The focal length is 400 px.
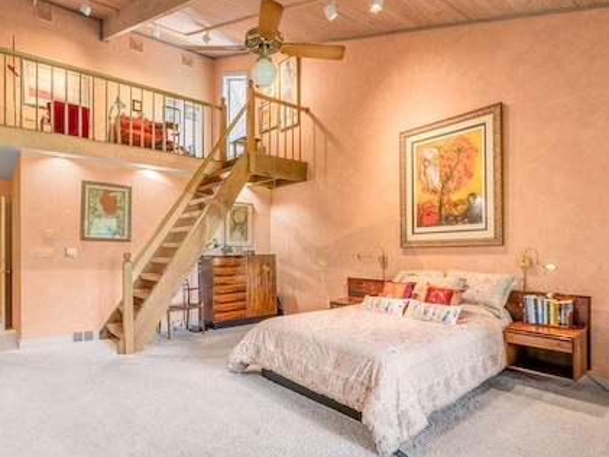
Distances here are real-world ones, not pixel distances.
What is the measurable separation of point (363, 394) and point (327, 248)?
3638 millimetres

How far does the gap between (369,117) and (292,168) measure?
137cm

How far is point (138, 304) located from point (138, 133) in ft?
8.87

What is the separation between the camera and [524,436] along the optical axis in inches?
106

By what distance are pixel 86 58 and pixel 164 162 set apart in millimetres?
2744

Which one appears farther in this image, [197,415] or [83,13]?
[83,13]

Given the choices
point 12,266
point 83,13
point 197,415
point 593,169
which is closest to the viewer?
point 197,415

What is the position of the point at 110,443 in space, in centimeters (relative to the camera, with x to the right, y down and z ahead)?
(-128, 141, 245)

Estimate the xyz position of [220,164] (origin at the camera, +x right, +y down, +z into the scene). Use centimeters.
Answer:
(-138, -102, 650)

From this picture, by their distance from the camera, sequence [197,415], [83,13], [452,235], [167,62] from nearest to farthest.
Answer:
[197,415], [452,235], [83,13], [167,62]

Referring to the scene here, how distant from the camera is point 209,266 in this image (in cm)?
605

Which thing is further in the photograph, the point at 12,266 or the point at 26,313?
the point at 12,266

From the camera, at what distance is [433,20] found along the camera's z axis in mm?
4865

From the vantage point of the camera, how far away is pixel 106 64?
710 cm

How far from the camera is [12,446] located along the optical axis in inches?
93.2

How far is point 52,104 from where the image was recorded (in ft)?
17.1

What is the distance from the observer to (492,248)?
172 inches

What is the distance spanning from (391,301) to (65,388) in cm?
323

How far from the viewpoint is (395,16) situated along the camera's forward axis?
16.3 feet

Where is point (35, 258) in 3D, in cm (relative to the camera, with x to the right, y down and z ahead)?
(-343, 38, 486)

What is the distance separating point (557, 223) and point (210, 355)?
389 cm

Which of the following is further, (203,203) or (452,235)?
(203,203)

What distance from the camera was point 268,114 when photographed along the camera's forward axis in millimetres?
7262
